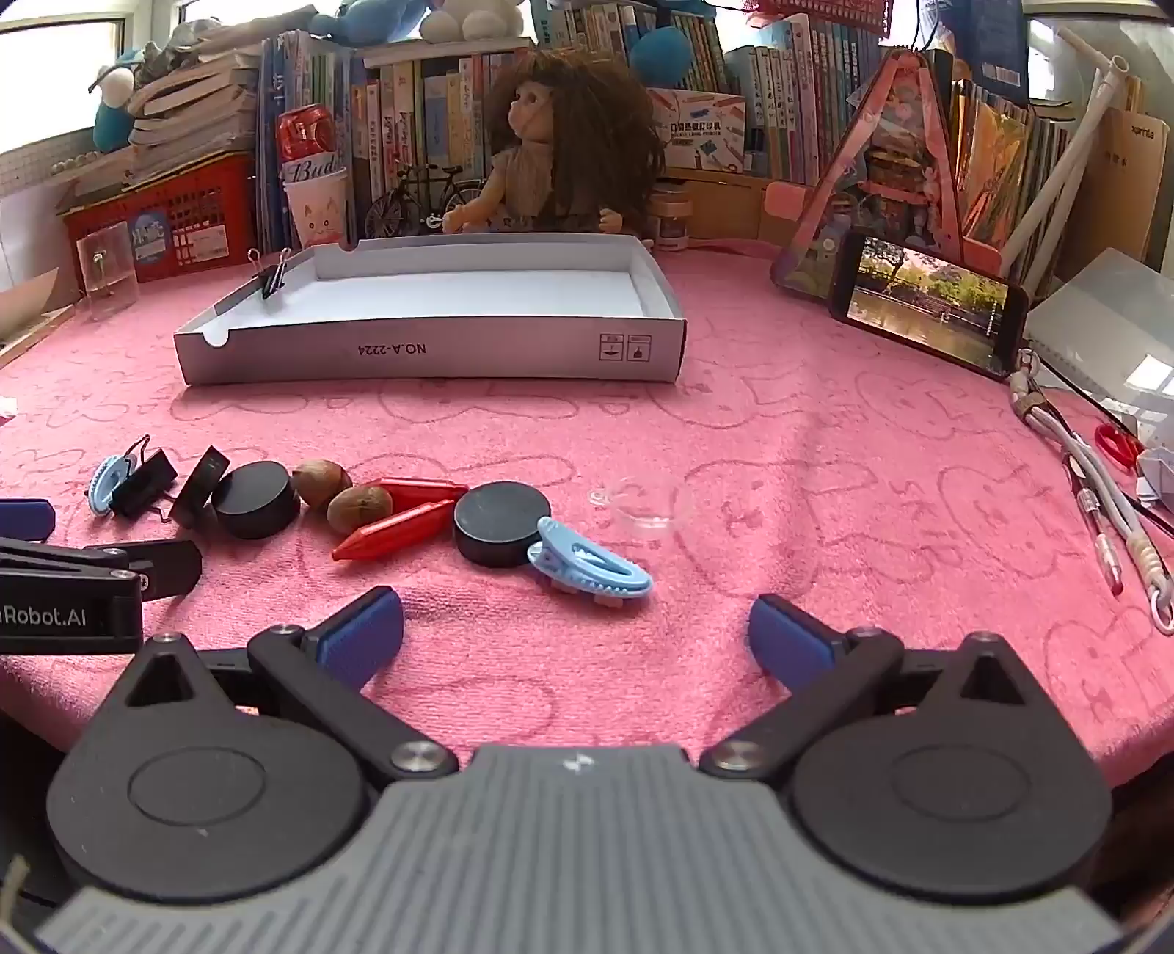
How long is the blue hair clip at (569, 558) from one end to the other?

My estimate is 1.3 inches.

Of the red crate at (189, 223) and the brown nut at (356, 508), which sits deeper in the scene?

My answer is the red crate.

Not the length, the width: how wide is the blue hair clip at (569, 558)?

I'd estimate 0.6 inches.

